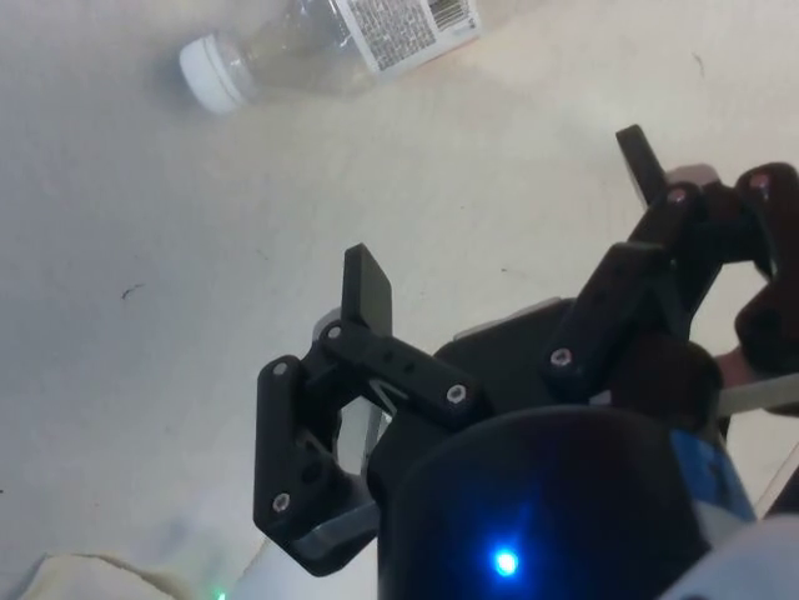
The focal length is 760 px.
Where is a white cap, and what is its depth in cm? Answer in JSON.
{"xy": [209, 80], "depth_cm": 32.0}
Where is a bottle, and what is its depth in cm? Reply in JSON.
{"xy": [328, 46], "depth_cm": 36.4}
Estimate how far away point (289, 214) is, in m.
0.425
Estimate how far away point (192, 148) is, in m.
0.388
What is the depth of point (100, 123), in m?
0.371
